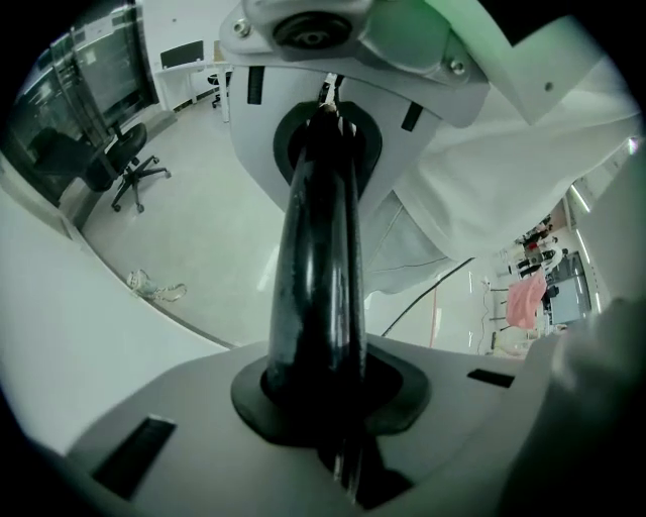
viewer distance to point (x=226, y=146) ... 47.8 in
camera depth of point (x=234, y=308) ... 33.0 in
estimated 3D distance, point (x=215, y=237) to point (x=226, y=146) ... 42.2 in
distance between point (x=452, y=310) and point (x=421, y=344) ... 23.4 in
